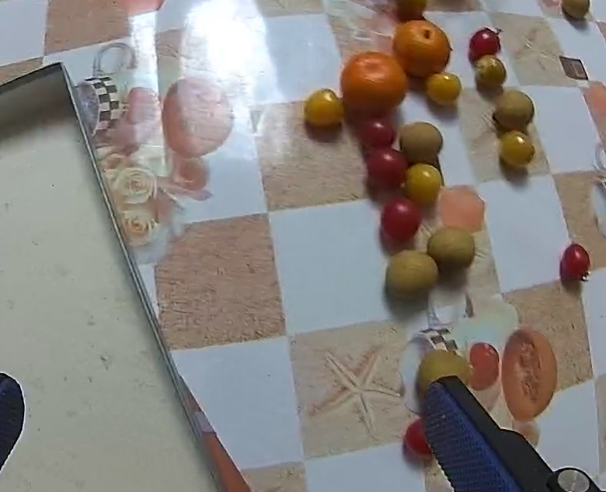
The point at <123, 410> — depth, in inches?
8.6 inches
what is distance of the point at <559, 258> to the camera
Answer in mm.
272 millimeters
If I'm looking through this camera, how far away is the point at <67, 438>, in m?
0.210 meters
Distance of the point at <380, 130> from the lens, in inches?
10.1 inches
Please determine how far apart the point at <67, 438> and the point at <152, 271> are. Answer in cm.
10.0 centimeters
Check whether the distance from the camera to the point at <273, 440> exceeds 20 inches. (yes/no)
no
